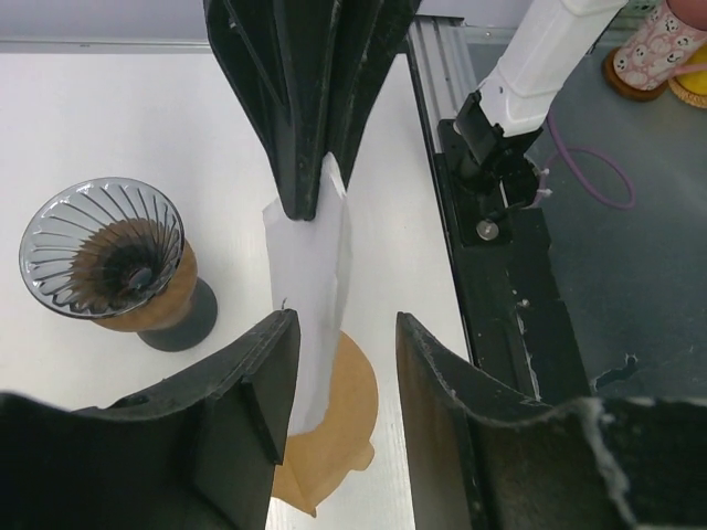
Measured from the camera, the closer of the point at (x=410, y=178) and the point at (x=140, y=194) is the point at (x=140, y=194).
Of the point at (x=460, y=250) and the point at (x=76, y=293), the one with the larger depth is the point at (x=460, y=250).
The distance between the lens and the point at (x=82, y=85) is five hundred eighty-one millimetres.
Straight-line distance, the point at (x=410, y=178) to the point at (x=82, y=85): four hundred sixty-four millimetres.
